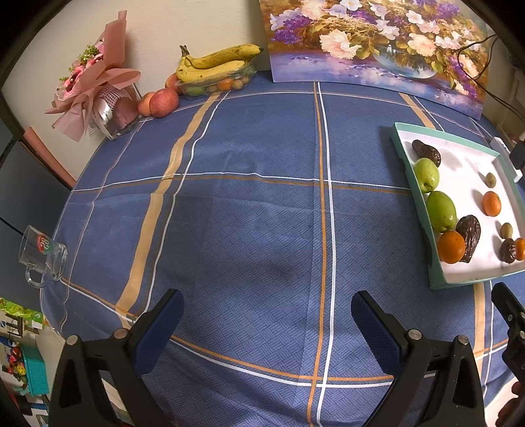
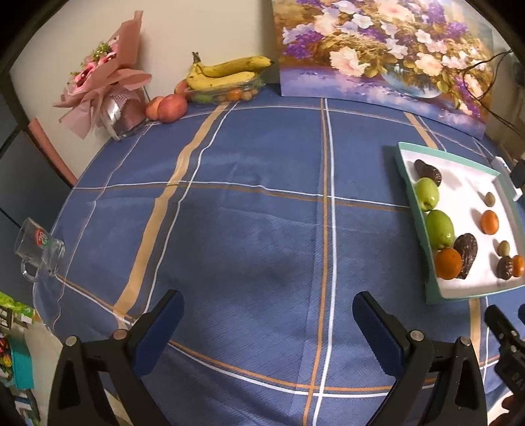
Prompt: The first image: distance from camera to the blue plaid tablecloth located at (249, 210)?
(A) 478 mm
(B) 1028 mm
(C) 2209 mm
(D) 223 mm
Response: D

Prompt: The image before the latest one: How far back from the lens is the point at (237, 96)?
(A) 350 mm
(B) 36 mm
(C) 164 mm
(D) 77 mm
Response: A

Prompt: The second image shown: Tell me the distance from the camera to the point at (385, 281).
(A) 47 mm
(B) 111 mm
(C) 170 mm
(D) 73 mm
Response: C

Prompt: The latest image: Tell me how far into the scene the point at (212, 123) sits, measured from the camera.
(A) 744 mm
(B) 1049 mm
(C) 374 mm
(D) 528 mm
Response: C

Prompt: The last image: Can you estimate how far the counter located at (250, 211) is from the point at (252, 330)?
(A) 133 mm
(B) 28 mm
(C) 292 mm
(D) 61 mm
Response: A

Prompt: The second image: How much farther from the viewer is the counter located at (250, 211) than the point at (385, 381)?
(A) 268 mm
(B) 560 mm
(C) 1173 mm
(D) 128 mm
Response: D

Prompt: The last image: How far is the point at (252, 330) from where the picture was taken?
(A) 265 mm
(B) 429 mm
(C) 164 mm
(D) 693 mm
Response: C

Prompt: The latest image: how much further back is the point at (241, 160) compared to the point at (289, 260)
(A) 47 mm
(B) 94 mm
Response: B

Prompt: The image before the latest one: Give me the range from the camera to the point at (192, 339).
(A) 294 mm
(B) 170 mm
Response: B

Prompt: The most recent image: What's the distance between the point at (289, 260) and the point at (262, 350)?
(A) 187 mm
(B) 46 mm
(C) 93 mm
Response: C

